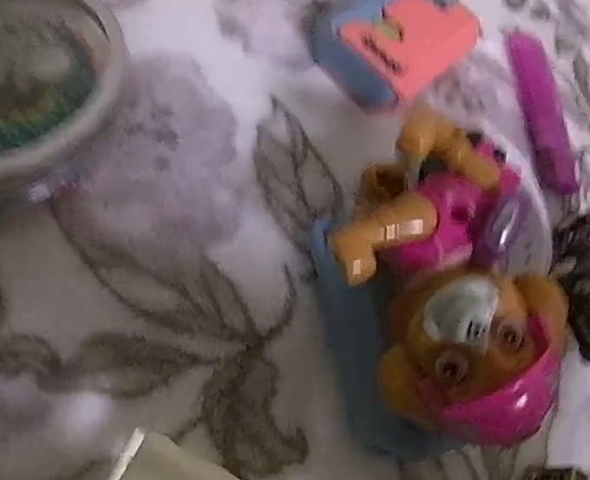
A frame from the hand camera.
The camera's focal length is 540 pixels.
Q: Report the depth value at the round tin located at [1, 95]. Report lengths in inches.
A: The round tin located at [1, 95] sits about 4.4 in away.
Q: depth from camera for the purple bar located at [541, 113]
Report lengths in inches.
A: It's 8.3 in away.
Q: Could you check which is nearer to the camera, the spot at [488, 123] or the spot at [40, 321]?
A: The nearer one is the spot at [40, 321].
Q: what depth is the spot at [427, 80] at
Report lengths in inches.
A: It's 7.0 in away.
